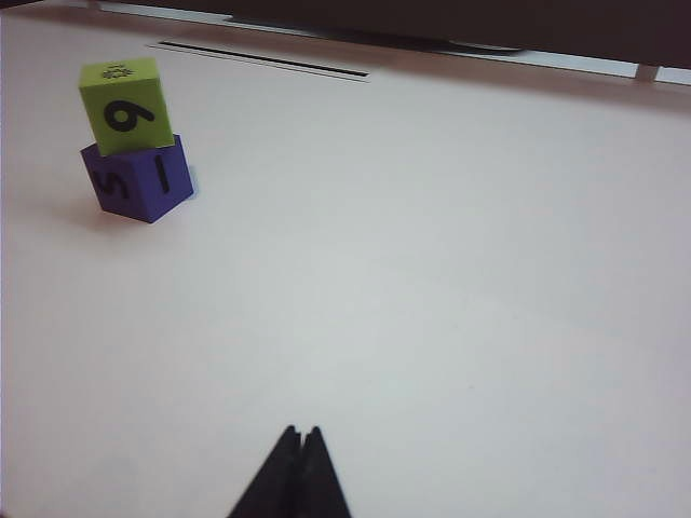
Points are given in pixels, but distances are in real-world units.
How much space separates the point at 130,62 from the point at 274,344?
0.239 meters

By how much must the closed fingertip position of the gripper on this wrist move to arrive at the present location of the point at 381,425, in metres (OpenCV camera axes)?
(0.023, 0.042, 0.136)

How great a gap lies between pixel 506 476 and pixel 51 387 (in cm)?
22.5

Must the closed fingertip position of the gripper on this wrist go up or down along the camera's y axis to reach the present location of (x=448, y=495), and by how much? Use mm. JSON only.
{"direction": "down", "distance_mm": 62}

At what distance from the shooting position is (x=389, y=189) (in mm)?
408

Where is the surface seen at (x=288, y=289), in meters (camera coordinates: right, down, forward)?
(-0.040, 0.020, 0.310)

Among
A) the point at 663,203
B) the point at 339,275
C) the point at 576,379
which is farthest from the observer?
the point at 663,203

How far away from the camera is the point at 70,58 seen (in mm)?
719

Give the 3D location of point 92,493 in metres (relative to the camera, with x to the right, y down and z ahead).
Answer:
(-0.109, 0.100, 0.208)

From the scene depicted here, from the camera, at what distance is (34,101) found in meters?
0.581

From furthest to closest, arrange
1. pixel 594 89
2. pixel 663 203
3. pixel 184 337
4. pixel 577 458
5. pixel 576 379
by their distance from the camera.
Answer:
pixel 594 89
pixel 663 203
pixel 184 337
pixel 576 379
pixel 577 458

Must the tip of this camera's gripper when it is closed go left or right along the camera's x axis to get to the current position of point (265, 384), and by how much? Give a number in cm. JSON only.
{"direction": "left", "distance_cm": 3.5}

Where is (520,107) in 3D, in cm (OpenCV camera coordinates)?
(18.8, -16.7, 54.8)

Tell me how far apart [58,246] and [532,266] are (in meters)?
0.328

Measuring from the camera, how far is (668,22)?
1.847 ft

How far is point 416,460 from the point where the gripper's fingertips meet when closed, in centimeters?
13.8

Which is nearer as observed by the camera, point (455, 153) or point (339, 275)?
point (339, 275)

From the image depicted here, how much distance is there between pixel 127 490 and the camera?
20.9 centimetres

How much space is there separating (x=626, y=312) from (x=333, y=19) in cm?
63.9

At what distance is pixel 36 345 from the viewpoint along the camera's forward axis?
0.274 metres

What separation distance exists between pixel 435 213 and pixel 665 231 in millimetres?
164

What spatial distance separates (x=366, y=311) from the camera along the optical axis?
29.3cm

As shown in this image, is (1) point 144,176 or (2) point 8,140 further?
(2) point 8,140

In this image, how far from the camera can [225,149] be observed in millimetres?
472

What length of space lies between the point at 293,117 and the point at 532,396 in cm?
39.7

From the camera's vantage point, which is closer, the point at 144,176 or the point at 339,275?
the point at 339,275

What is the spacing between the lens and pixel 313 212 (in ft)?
1.252
